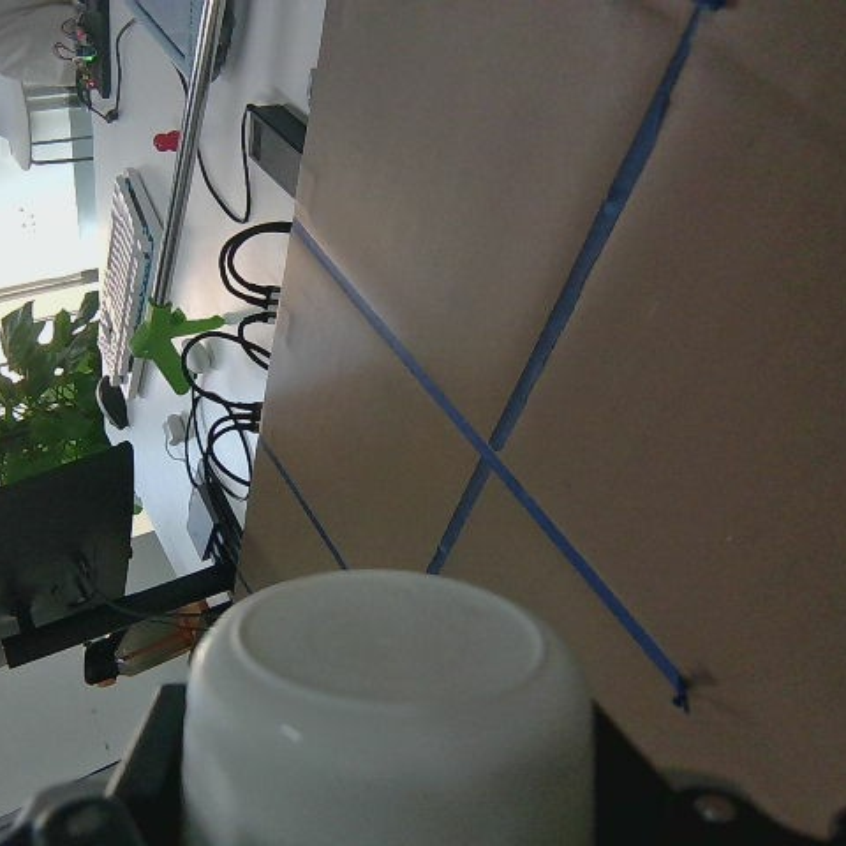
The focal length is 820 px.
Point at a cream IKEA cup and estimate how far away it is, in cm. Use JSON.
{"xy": [371, 705], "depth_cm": 9.9}
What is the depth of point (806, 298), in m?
0.29
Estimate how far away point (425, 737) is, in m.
0.10
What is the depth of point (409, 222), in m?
0.48
